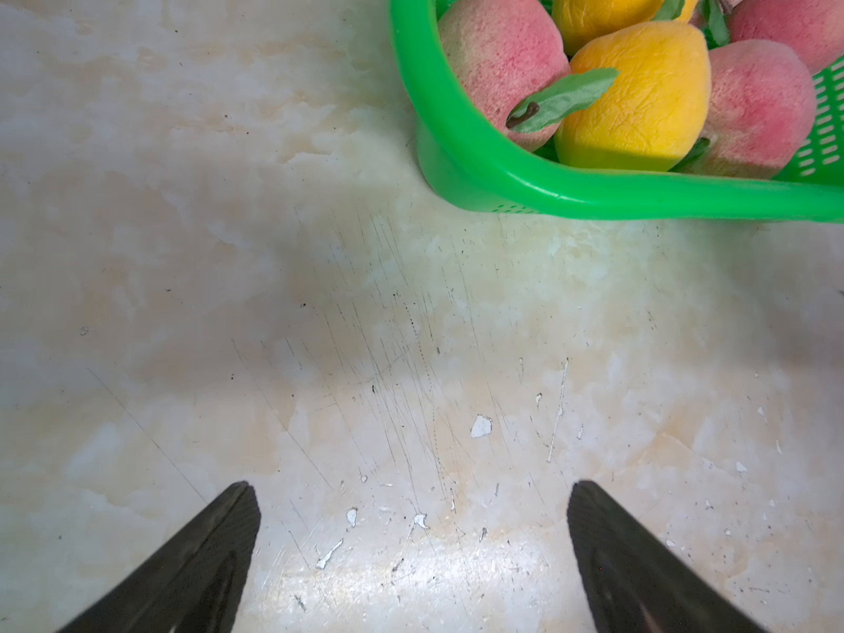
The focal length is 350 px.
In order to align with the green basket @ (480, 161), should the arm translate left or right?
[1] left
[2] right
2
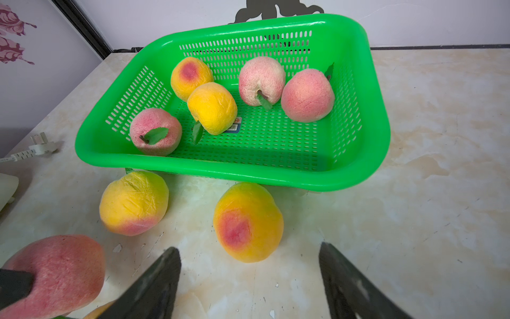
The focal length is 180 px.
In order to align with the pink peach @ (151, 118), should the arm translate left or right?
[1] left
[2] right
1
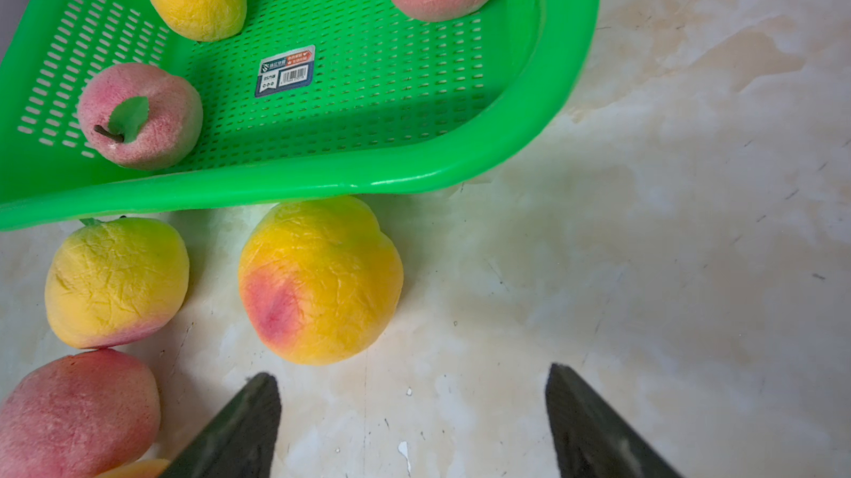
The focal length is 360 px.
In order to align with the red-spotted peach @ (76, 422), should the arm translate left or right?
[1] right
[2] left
2
